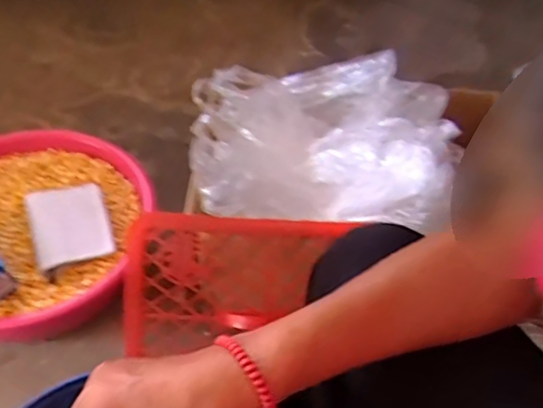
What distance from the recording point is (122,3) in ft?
4.273

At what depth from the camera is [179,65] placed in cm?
132.5

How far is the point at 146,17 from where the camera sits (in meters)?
1.315

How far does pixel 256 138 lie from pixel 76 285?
1.028 ft

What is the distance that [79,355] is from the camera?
31.92 inches

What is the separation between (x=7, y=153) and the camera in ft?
3.032

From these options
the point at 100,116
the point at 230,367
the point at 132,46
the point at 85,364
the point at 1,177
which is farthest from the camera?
the point at 132,46

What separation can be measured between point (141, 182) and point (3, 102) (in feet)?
1.583

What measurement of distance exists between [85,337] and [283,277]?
0.306 m

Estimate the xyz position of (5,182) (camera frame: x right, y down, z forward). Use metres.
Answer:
(-0.407, -0.033, 0.887)

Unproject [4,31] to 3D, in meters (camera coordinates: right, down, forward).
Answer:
(-0.641, -0.414, 1.392)

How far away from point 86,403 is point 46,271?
21.11 inches

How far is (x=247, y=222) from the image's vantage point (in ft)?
2.394

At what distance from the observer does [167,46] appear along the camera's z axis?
1.324m

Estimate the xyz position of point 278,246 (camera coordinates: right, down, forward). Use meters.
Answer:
(0.009, 0.053, 0.731)

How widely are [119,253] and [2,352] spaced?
21.4 cm

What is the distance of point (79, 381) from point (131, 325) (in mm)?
246

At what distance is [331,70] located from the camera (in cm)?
88.9

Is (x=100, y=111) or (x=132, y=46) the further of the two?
(x=132, y=46)

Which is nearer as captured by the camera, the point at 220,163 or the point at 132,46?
the point at 220,163

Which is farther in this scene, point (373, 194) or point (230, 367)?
point (373, 194)

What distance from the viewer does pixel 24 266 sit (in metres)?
0.786

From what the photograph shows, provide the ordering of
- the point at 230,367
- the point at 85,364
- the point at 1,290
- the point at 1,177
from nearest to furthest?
the point at 230,367
the point at 1,290
the point at 85,364
the point at 1,177
